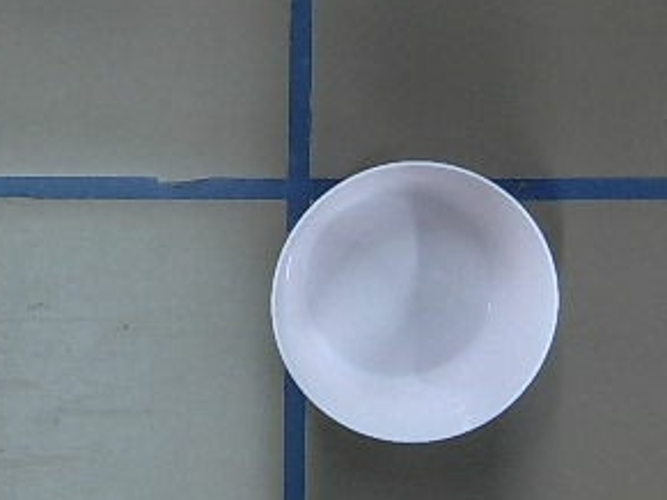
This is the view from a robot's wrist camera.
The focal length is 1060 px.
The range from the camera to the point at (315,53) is 47.7 centimeters.
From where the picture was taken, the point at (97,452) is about 49.7 centimeters away.
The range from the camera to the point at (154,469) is 50.0 centimeters.
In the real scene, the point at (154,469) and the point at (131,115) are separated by 16.7 centimeters, point to point.
